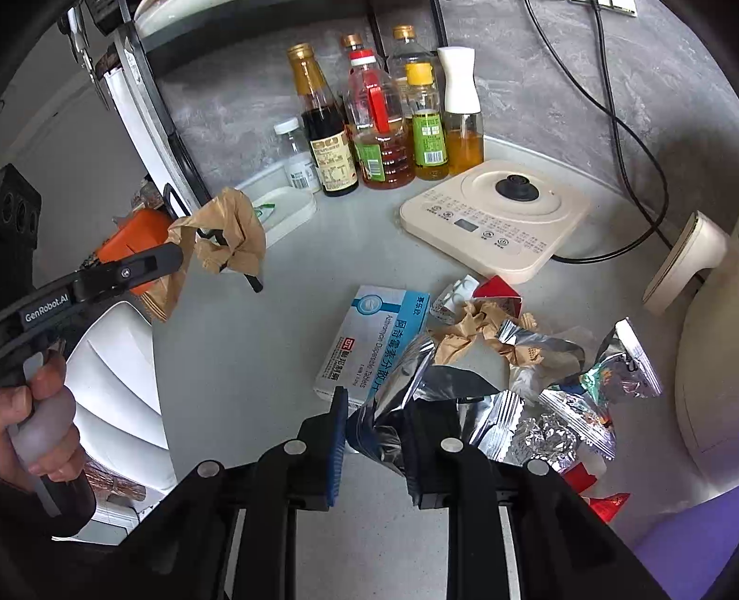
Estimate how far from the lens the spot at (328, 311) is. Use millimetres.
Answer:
about 279 millimetres
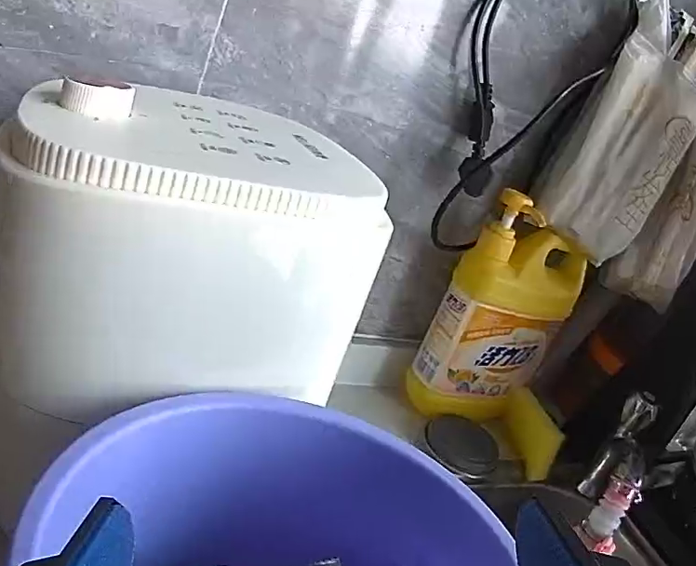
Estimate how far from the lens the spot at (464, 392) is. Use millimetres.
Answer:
about 564 millimetres
